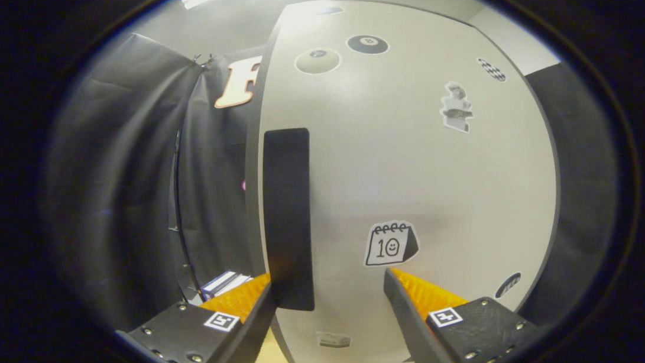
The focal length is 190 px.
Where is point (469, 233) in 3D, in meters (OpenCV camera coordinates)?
(0.125, 0.048, 0.124)

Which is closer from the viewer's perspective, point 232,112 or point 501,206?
point 501,206

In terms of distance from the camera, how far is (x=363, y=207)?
0.447 ft

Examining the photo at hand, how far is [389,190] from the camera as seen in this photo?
13.5cm

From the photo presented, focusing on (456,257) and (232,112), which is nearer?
(456,257)

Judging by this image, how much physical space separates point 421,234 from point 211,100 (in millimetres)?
924

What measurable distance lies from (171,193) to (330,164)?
2.667 ft

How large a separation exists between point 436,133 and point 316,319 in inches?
8.41

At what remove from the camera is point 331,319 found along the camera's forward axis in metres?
0.133

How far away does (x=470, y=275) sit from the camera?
0.120 meters

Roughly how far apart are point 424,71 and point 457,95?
4.1 centimetres

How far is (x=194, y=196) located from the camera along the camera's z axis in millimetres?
660

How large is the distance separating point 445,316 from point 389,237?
0.267ft

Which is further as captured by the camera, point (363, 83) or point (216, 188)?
point (216, 188)

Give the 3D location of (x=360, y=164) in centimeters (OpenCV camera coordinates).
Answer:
(2.8, -1.5, 13.8)

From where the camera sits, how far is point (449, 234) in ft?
0.415

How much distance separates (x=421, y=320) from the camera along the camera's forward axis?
0.061 m

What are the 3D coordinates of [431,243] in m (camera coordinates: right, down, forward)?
(0.086, 0.054, 0.128)

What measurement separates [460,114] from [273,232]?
0.610 feet

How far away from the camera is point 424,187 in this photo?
132mm

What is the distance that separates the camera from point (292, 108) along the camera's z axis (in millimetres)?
146
